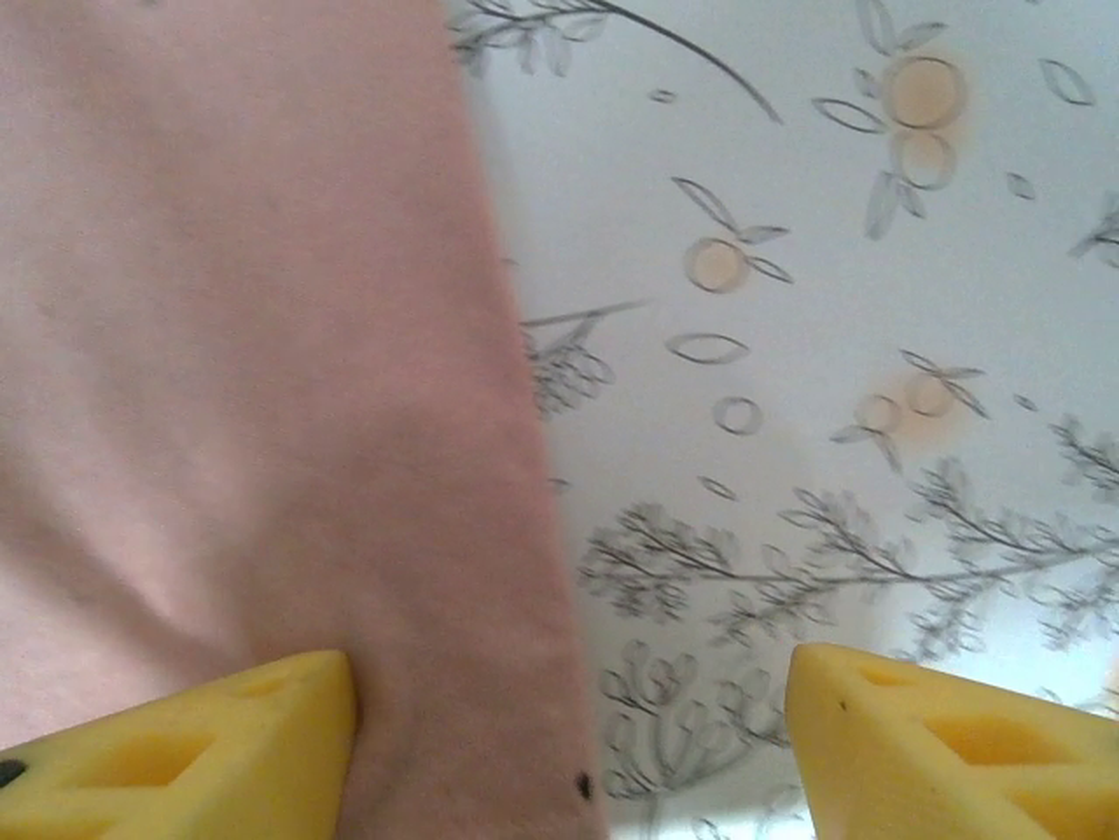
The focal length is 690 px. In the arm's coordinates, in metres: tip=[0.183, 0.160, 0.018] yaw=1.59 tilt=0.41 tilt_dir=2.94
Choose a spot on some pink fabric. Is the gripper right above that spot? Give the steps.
Pink fabric: at (270, 436)
Going straight down, the gripper lands at: (567, 657)
Gap right in the image ≈ -0.040 m
Gap up in the image ≈ 0.034 m
Image right, in the arm's axes = (cos(yaw), sin(yaw)) = (cos(1.59), sin(1.59)) = (-0.019, 1.000)
Image up, in the arm's axes = (-sin(yaw), cos(yaw)) = (-1.000, -0.019)
Move = gap right × image right + gap up × image up = -0.040 × (-0.019, 1.000) + 0.034 × (-1.000, -0.019) = (-0.033, -0.041) m
Target = tip + move = (0.183, 0.160) + (-0.033, -0.041) = (0.150, 0.119) m
Length of the move = √((-0.033)² + (-0.041)²) = 0.053 m
Lined up (within 0.02 m)? 0.053 ≥ 0.02, so no
